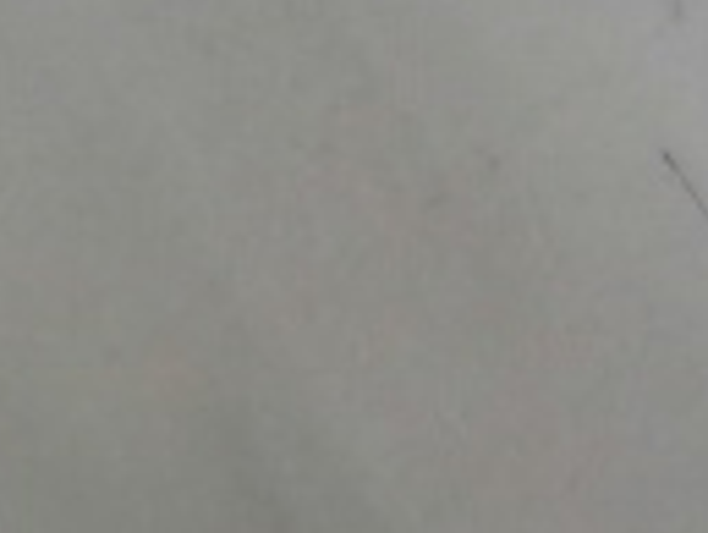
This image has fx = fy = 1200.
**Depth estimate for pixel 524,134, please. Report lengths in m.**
0.21

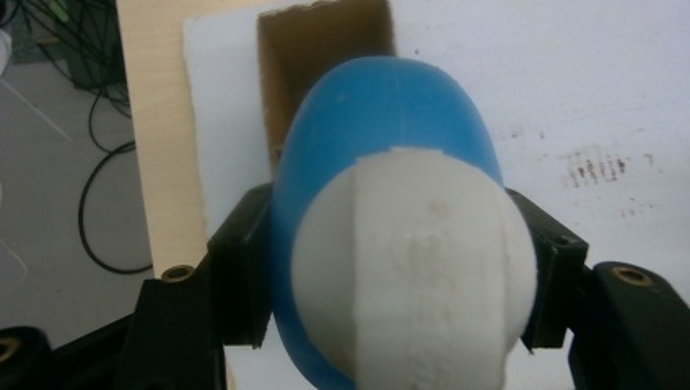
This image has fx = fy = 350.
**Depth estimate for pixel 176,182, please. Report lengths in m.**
0.43

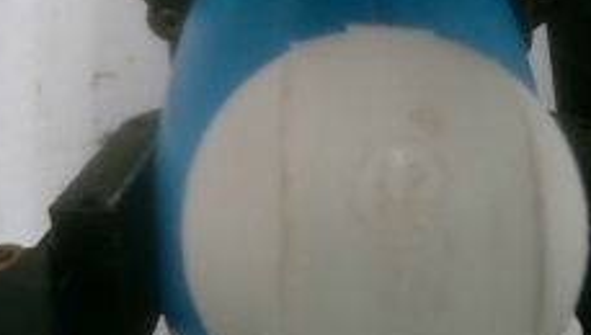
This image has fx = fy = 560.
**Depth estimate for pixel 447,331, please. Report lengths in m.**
0.07

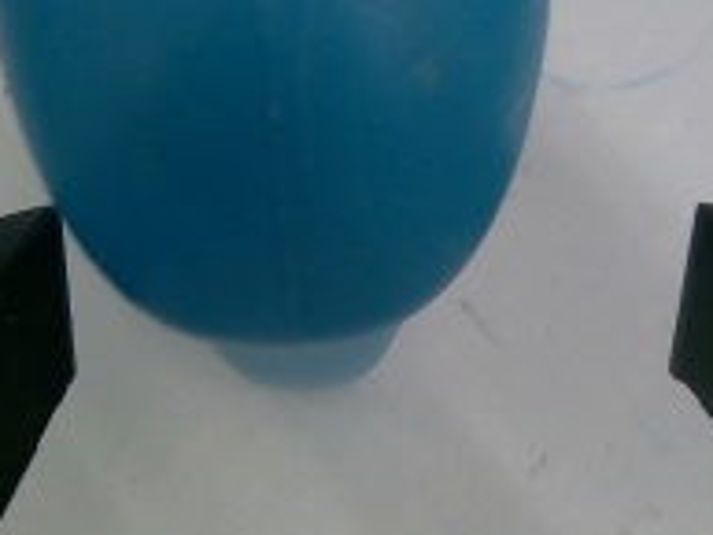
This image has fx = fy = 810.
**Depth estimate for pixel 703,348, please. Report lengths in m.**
0.10

